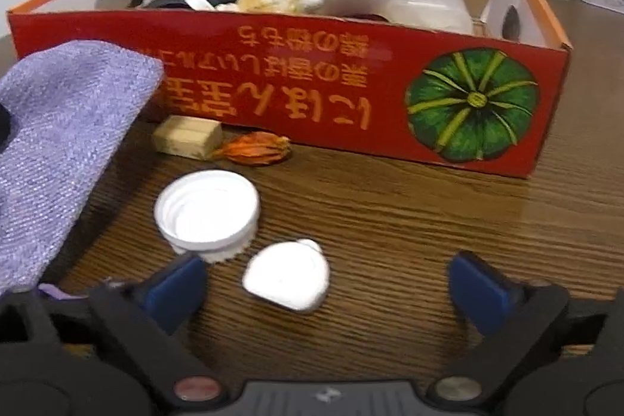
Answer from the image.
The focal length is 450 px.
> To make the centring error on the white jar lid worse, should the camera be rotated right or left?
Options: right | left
right
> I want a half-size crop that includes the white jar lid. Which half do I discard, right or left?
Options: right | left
right
